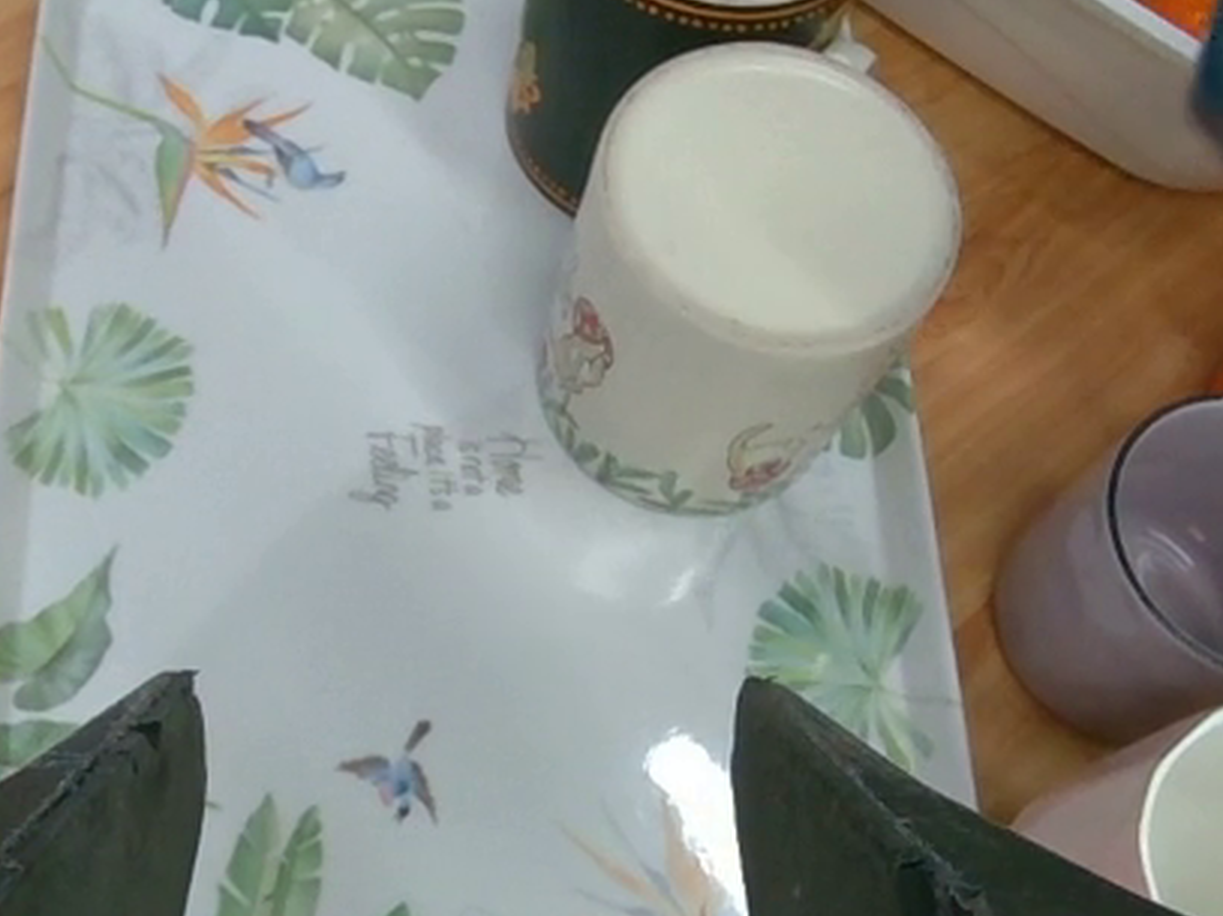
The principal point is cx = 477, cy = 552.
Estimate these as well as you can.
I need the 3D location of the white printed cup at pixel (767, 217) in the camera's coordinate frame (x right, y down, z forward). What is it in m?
(0.078, -0.090, 0.349)
